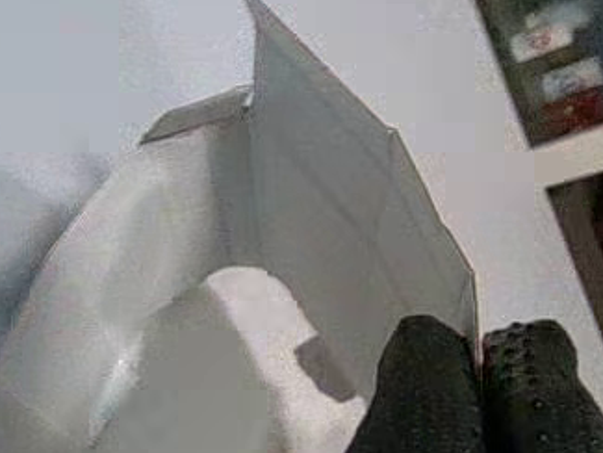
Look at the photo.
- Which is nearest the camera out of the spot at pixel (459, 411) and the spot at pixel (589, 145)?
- the spot at pixel (459, 411)
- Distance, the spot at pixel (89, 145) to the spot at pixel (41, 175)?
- 20 mm
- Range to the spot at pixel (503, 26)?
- 998 mm
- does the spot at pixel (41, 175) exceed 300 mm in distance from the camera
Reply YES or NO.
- NO
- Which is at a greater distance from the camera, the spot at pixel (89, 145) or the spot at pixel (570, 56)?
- the spot at pixel (570, 56)
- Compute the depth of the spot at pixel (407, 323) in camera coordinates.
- 88 mm
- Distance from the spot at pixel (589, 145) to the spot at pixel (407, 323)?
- 975 mm
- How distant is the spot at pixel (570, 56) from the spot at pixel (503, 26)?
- 96 mm
